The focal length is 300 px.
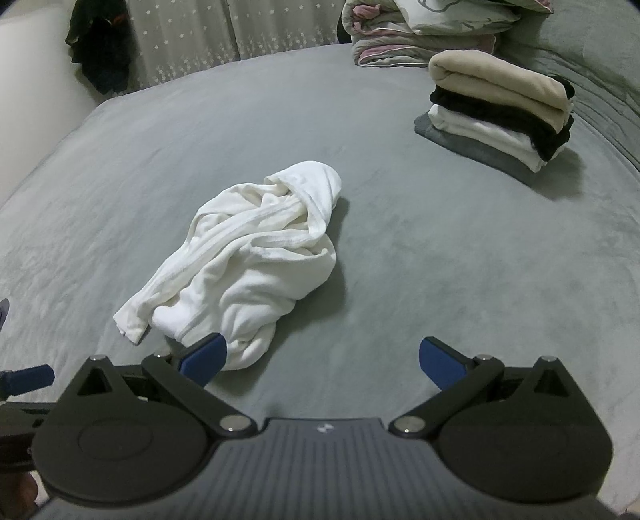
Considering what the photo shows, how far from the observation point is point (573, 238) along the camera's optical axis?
23.9cm

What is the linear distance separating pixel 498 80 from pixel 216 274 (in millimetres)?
367

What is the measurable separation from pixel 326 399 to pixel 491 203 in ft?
0.873

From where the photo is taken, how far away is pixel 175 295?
0.192 m

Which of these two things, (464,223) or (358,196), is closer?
(464,223)

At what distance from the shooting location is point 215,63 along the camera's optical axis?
191.9cm

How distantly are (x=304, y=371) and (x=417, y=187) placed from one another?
237 millimetres

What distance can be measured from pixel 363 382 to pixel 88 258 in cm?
37.5

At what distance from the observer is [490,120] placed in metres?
0.300

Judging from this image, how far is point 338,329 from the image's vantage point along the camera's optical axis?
0.215 meters

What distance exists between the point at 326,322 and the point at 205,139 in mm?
451

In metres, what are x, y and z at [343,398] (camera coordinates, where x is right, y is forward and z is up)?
(0.014, 0.180, -0.086)

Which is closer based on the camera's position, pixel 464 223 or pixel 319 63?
pixel 464 223

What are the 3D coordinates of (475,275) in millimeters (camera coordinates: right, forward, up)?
(131, 230, -9)

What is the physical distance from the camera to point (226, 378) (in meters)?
0.197

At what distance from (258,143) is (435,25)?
61.8 cm

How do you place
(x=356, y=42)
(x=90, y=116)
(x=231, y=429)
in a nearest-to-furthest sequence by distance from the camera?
(x=231, y=429), (x=356, y=42), (x=90, y=116)

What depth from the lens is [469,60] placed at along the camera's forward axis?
0.882ft

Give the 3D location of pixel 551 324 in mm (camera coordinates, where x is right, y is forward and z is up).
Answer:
(186, 186, -48)

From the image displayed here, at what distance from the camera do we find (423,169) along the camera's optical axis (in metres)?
0.344

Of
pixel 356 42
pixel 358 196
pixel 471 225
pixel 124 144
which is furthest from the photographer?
pixel 356 42

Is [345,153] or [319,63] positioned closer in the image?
[345,153]

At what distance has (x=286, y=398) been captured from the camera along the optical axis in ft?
0.603
